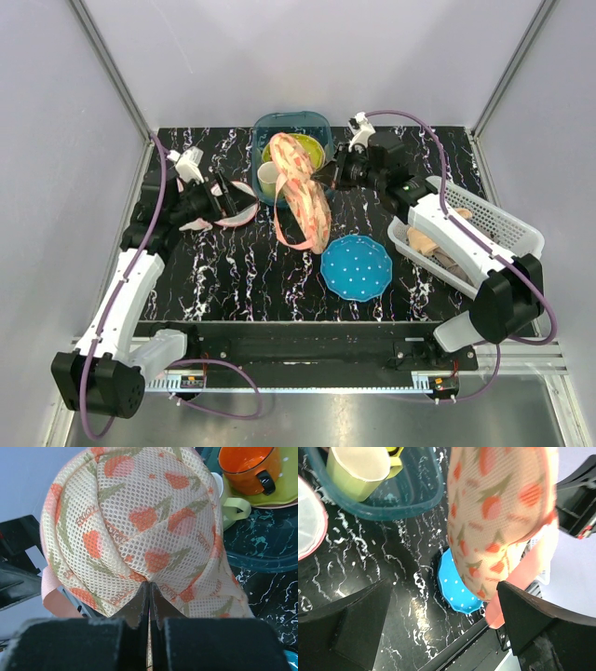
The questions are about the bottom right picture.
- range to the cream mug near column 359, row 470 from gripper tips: 22.4cm
